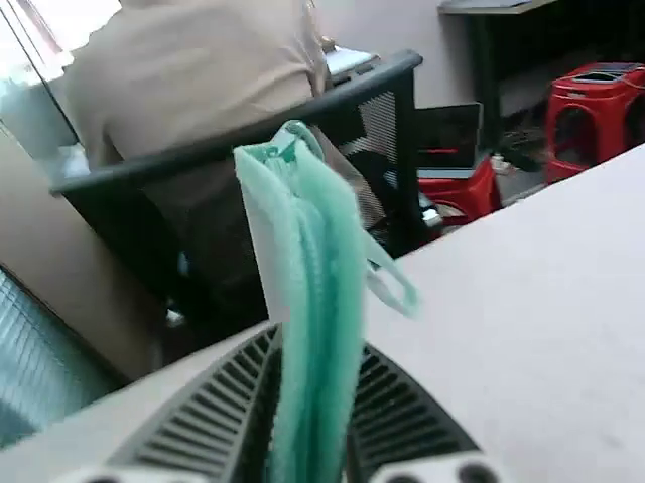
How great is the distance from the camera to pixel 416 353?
38.7cm

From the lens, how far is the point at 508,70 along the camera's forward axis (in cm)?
209.5

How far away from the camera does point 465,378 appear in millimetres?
352

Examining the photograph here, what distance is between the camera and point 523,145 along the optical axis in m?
2.045

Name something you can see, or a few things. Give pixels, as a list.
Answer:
- pouch [307,292]

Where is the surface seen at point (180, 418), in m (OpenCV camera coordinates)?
(-0.028, 0.034, 0.089)

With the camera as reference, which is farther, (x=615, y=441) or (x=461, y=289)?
(x=461, y=289)

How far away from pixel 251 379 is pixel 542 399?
0.284m

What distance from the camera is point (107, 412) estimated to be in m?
0.466

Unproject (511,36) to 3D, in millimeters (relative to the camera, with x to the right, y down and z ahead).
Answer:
(829, -913, 2019)

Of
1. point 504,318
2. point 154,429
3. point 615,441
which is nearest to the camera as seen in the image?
point 154,429

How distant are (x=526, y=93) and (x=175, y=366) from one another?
218.8 cm

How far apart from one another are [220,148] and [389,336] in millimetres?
368

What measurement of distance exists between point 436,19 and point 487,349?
2070 millimetres

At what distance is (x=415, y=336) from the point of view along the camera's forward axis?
1.322ft

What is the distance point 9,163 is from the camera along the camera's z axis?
1.073 m

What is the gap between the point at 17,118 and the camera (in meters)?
1.337

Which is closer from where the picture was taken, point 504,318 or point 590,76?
point 504,318
